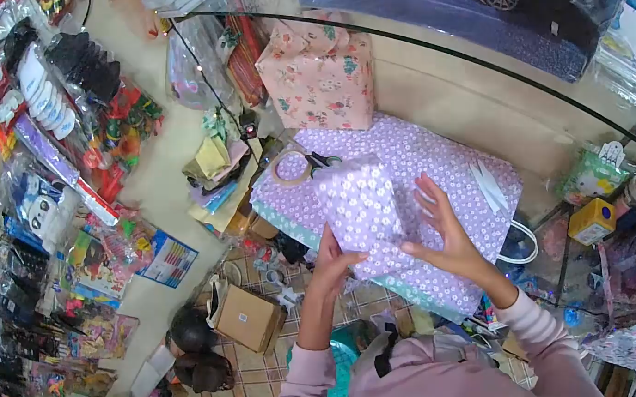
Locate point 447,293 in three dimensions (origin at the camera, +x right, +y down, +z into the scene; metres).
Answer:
(0.218, 0.170, 0.437)

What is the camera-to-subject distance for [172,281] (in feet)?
4.393

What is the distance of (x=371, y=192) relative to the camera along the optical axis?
0.341 metres

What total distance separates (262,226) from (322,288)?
77.9 cm

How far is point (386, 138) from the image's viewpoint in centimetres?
59.3

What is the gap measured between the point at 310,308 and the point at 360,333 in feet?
3.326

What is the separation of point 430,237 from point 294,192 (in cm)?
28.6

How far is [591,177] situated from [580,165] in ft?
0.117

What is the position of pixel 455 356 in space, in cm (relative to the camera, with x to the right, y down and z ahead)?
(21.1, 26.7, 37.3)

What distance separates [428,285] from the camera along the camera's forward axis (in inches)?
17.78

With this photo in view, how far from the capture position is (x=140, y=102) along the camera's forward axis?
0.728 meters

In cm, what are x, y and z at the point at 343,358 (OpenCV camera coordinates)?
(6.5, 54.4, 85.3)

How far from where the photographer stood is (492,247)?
0.450m

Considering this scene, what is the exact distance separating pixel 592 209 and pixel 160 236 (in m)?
1.461

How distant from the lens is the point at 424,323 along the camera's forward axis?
3.900 ft

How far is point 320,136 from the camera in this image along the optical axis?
0.644 metres

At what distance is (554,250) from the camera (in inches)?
20.02
